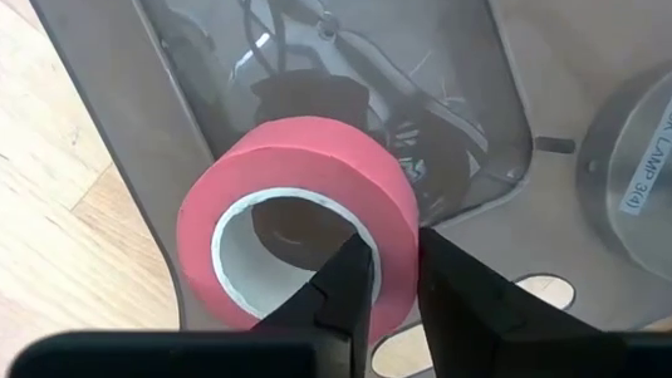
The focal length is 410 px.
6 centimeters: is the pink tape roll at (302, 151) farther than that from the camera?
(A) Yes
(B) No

A

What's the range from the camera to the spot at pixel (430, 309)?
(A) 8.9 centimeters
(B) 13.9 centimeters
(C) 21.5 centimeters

A

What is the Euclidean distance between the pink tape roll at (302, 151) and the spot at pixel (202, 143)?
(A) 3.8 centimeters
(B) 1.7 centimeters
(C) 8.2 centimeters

C

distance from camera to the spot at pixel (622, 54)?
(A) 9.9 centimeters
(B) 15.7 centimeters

B

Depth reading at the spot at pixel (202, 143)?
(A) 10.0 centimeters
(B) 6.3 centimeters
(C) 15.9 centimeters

C

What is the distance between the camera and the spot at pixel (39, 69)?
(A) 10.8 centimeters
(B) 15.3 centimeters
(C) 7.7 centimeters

B

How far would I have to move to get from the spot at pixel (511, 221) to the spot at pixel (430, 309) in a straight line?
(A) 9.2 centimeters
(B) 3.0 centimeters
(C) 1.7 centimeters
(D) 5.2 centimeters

A

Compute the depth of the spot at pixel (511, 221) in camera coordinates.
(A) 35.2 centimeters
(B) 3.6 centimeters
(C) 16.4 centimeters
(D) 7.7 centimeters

C

